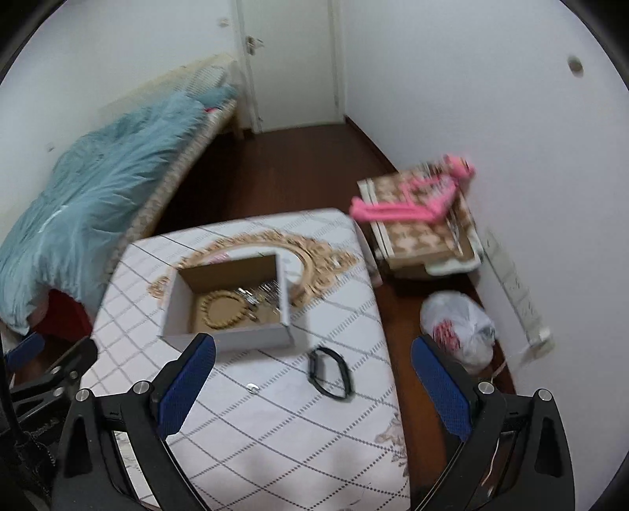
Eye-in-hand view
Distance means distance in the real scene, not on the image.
distance from the point at (289, 212) to the point at (187, 169)? Reply in plain English.
It comes to 58.0 cm.
Depth of the point at (187, 169) from the viewer? Reply in plain English.
It's roughly 94.2 cm from the lens.
From this vantage point, how far off is the point at (159, 149)? Reply in plain English.
Around 70.3 cm.
Do you think the point at (289, 212) or the point at (293, 144) is closer to the camera? Reply in plain English.
I'd say the point at (289, 212).
What's the front-to-back distance from the point at (370, 327) to the point at (380, 142), relative to the camera? Reply in plain English.
The point at (380, 142) sits 115.3 cm further back.
